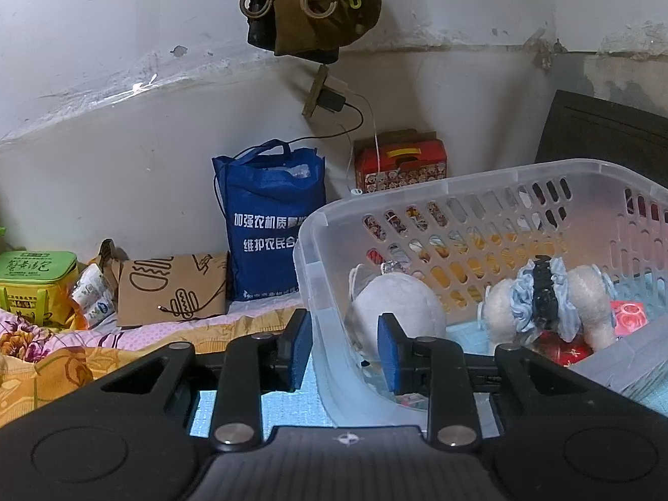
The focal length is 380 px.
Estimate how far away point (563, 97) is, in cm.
106.7
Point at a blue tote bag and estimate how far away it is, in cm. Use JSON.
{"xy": [269, 222], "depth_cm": 86.1}
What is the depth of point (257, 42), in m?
0.656
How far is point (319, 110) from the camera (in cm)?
92.6
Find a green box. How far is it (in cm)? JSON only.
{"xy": [32, 278], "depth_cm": 70.7}
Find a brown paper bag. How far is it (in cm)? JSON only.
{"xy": [168, 293], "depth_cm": 89.3}
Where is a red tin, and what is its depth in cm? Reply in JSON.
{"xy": [400, 164], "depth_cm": 102.2}
